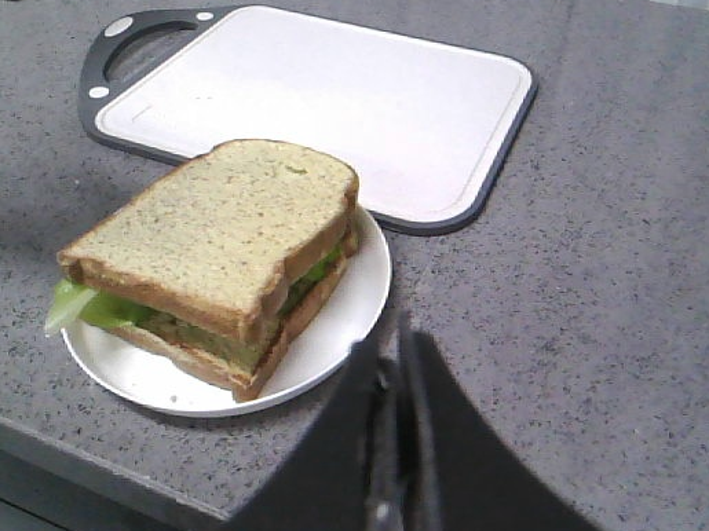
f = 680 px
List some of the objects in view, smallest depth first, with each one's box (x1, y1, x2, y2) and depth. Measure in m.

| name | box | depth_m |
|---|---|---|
| sandwich | [47, 140, 359, 402] | 0.324 |
| white plate | [62, 210, 391, 417] | 0.355 |
| white cutting board | [80, 6, 536, 234] | 0.523 |

